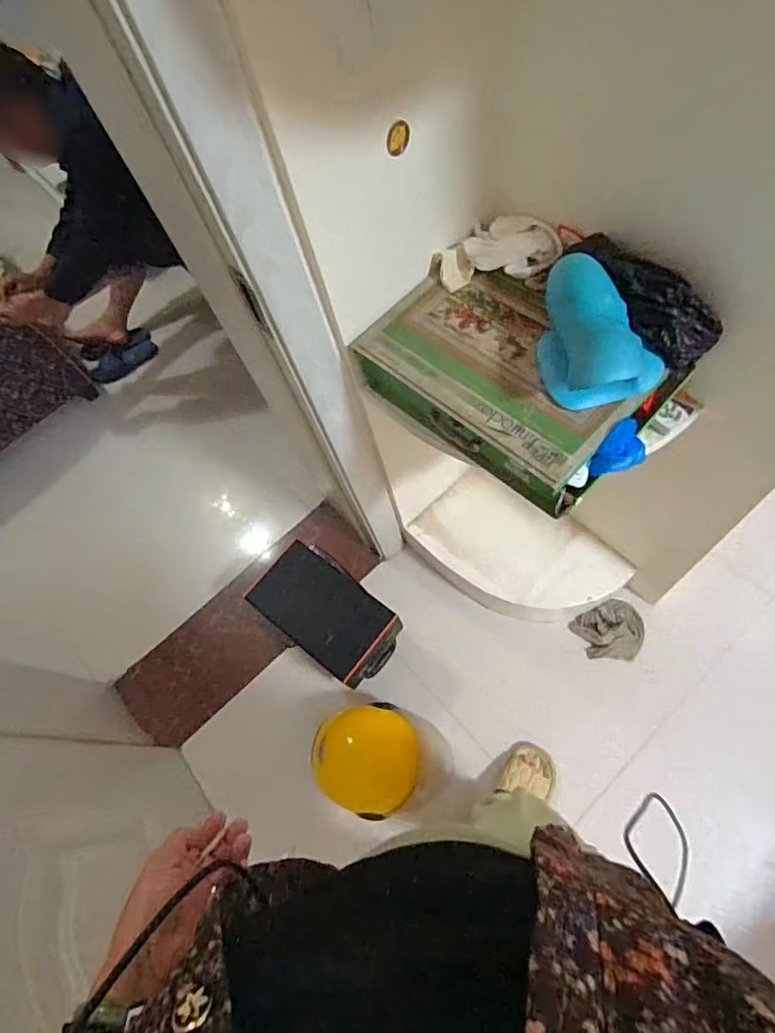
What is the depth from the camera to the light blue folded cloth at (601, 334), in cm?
69.0
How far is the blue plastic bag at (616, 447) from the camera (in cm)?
69.0
